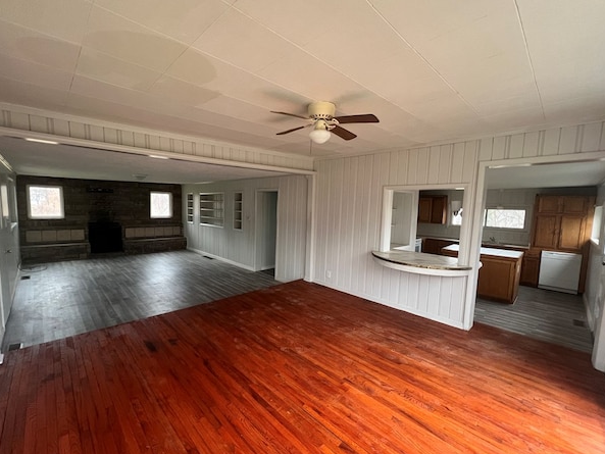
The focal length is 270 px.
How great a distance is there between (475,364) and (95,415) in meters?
3.37

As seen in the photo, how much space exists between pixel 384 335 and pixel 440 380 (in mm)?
871

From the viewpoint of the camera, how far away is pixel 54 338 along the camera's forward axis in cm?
313

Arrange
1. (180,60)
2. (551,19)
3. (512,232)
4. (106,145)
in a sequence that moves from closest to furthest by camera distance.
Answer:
(551,19), (180,60), (106,145), (512,232)

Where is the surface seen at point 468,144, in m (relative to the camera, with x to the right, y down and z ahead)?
(2.12, -1.06, 3.49)

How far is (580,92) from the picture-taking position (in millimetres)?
2070

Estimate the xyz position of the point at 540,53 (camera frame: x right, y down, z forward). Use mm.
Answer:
(1326, -970, 1547)

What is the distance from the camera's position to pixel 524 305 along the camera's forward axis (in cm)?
473

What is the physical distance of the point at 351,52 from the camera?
1.55 m

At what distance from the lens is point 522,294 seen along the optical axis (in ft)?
17.6

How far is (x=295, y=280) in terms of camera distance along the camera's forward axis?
5.73m

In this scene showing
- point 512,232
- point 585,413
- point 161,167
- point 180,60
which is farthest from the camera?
point 512,232

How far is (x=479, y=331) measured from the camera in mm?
3504

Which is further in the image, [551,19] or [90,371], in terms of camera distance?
[90,371]

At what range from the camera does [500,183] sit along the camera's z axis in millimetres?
5759

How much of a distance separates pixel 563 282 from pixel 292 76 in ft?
22.3

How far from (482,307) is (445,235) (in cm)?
328

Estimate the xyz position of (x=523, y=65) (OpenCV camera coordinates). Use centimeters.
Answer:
(135, -98, 168)

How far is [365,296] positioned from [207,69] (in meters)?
3.96

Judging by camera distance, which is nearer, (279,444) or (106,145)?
(279,444)

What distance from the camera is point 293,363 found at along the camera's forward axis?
263cm

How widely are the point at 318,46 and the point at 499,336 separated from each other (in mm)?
3821

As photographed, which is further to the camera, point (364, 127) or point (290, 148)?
point (290, 148)
